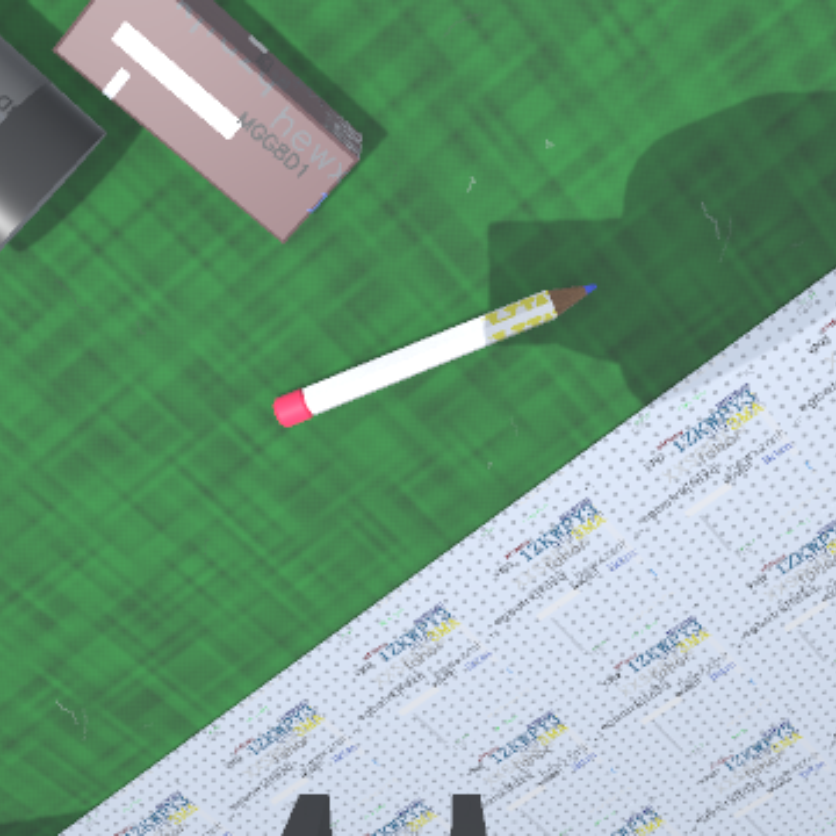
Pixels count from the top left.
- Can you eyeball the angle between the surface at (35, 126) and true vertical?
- roughly 32°
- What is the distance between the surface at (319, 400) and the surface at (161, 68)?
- roughly 9.1 cm
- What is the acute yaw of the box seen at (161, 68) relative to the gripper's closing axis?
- roughly 44°
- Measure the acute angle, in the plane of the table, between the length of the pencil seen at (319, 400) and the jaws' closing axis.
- roughly 22°
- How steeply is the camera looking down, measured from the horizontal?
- roughly 64°
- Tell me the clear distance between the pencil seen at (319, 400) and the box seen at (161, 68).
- roughly 4.1 cm
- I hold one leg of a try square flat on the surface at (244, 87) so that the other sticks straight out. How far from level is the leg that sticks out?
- roughly 90°
